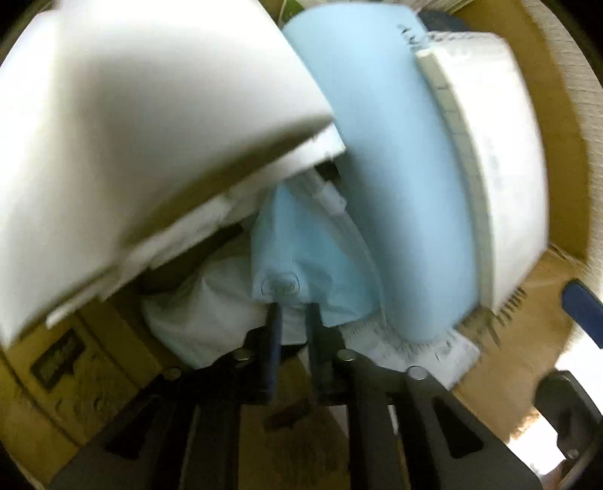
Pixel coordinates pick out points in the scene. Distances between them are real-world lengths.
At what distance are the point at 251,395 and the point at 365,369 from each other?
38mm

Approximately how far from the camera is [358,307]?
0.11 metres

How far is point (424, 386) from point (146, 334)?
19.7 cm

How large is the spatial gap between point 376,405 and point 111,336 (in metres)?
0.18

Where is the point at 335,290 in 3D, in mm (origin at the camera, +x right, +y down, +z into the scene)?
(18, 19, 110)

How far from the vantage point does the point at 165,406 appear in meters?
0.05

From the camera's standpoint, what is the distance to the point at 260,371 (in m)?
0.07

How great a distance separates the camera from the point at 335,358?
0.07 meters

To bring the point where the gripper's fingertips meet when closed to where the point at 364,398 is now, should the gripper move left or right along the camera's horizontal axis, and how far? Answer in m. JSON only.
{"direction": "right", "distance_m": 0.019}

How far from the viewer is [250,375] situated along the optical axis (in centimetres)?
6.8

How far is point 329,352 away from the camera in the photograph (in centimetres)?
8.1

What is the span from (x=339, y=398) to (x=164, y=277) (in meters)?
0.15

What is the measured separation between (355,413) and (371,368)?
0.069ft

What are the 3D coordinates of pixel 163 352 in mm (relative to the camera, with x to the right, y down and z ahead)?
(-114, 87, 159)

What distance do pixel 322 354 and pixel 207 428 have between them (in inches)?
1.95

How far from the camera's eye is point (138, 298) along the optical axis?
0.16m

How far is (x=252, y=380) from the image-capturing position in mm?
66

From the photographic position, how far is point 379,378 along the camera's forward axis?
6.3 cm

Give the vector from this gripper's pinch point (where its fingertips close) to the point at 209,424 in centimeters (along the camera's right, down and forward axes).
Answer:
(-2.3, 1.1, -8.6)

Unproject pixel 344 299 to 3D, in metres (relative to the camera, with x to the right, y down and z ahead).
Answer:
(0.023, 0.024, 0.111)
